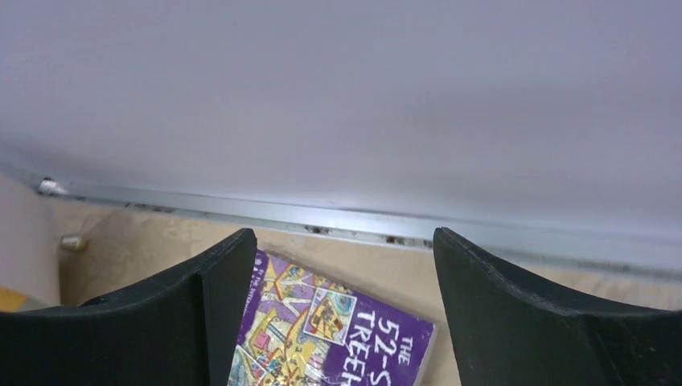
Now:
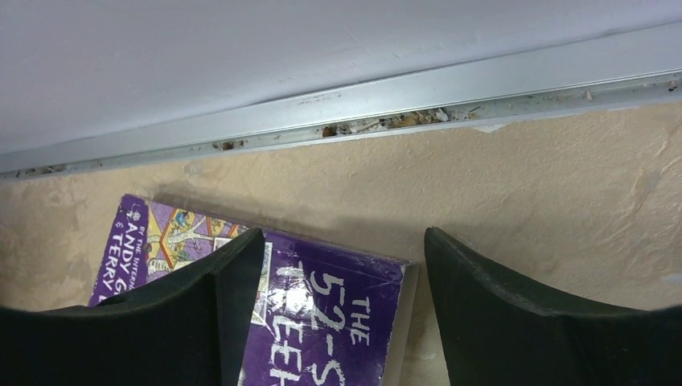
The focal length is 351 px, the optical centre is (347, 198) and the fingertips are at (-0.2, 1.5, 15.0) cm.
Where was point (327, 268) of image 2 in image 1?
[390, 318]
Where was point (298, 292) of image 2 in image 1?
[369, 328]
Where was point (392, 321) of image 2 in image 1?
[424, 353]
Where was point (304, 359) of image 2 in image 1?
[366, 368]
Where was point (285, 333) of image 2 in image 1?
[356, 351]
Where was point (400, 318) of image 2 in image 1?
[427, 353]
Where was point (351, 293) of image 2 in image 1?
[402, 334]
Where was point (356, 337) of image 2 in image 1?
[401, 359]
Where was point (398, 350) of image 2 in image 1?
[422, 373]
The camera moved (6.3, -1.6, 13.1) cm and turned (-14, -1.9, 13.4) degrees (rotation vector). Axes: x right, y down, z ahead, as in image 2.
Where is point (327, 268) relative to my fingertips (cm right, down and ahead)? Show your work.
In image 1: (390, 318)
Lens distortion: small
Without the rotation = (390, 318) rotated by (14, 1.9, -13.4) degrees = (415, 215)
Parallax in x = 415 - 327 = 88 px
Pixels from centre = 415 - 347 = 68 px
Depth = (focal length · move right - pixels from centre · move ahead) / parallax = (351 · 6.3 - 68 · 13.1) / 88 = (2211.3 - 890.8) / 88 = 1320.5 / 88 = 15.0 cm
Right of the camera = (x - centre x) · depth / focal length = (327 - 347) · 15.0 / 351 = -0.9 cm
Down from the camera = (y - centre y) · depth / focal length = (268 - 198) · 15.0 / 351 = 3.0 cm
From the fingertips = (right, down, depth) - fingertips = (-0.9, 3.0, 15.0) - (-0.2, 1.5, 15.0) = (-0.7, 1.5, 0.0) cm
If I closed now, would that point be between the fingertips? yes
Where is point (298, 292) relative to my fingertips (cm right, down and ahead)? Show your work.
In image 1: (369, 328)
Lens distortion: small
Without the rotation = (369, 328) rotated by (14, 1.9, -13.4) degrees = (398, 229)
Parallax in x = 398 - 298 = 100 px
Pixels from centre = 398 - 347 = 51 px
Depth = (focal length · move right - pixels from centre · move ahead) / parallax = (351 · 6.3 - 51 · 13.1) / 100 = (2211.3 - 668.1) / 100 = 1543.2 / 100 = 15.4 cm
Right of the camera = (x - centre x) · depth / focal length = (298 - 347) · 15.4 / 351 = -2.1 cm
Down from the camera = (y - centre y) · depth / focal length = (292 - 198) · 15.4 / 351 = 4.1 cm
From the fingertips = (right, down, depth) - fingertips = (-2.1, 4.1, 15.4) - (-0.2, 1.5, 15.0) = (-1.9, 2.6, 0.4) cm
If I closed now, would that point be between the fingertips? no
